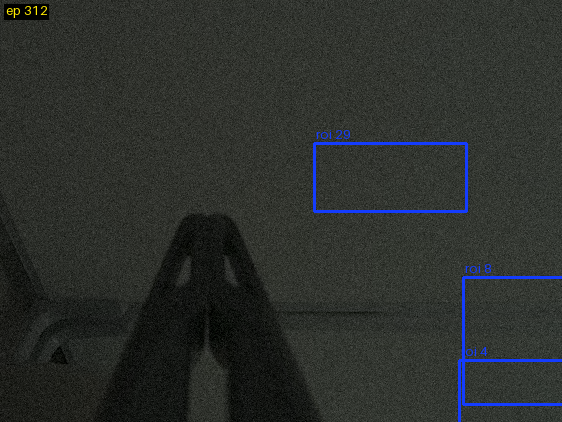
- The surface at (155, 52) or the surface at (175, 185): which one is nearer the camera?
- The surface at (155, 52)
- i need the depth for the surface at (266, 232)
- 0.79 metres
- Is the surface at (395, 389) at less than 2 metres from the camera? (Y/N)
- Y
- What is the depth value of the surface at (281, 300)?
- 0.87 metres
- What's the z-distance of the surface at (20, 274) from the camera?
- 0.87 metres
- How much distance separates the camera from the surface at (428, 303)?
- 0.89 metres
